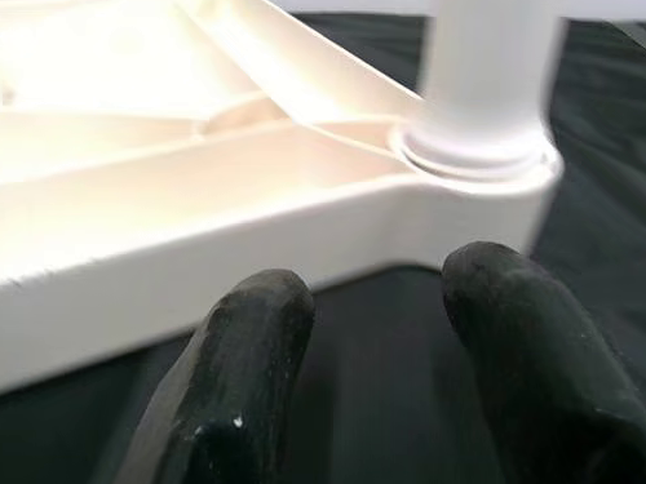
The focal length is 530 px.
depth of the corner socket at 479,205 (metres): 0.158
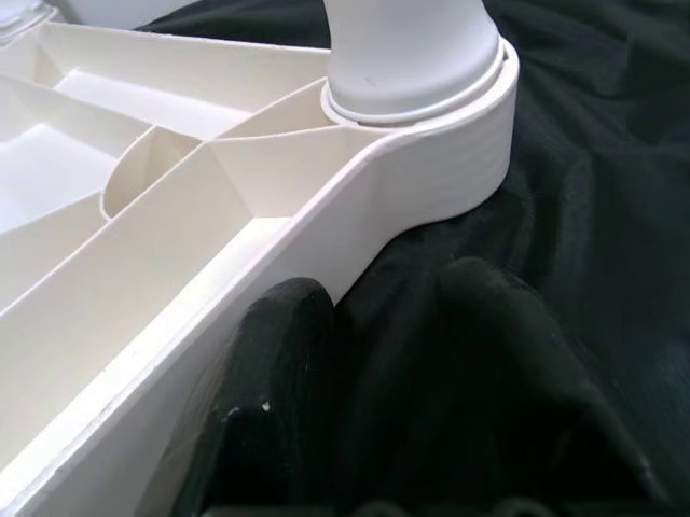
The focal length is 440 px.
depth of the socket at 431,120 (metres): 0.107
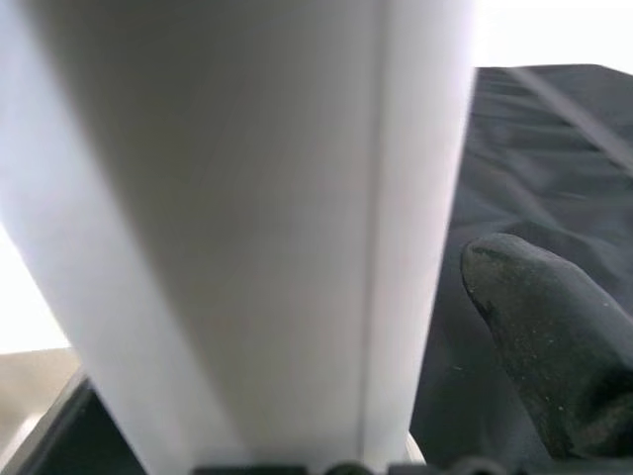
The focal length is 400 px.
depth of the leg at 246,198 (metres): 0.058
